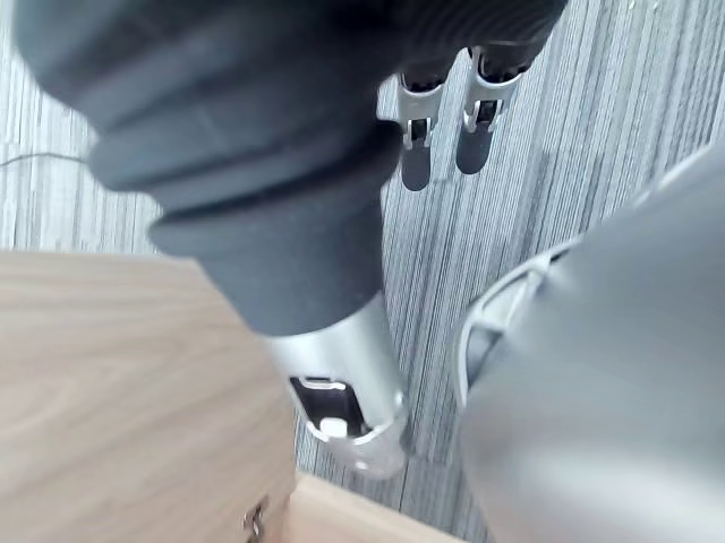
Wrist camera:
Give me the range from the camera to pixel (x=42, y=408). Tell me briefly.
Roughly 30.7 cm from the viewpoint.

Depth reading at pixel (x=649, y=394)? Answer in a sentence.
It's about 7.4 cm away.

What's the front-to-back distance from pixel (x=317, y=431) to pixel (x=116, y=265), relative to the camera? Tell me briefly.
28.5 cm farther.

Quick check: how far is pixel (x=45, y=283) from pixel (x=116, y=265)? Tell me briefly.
Roughly 6.6 cm.

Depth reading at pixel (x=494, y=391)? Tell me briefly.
Maybe 11.1 cm.

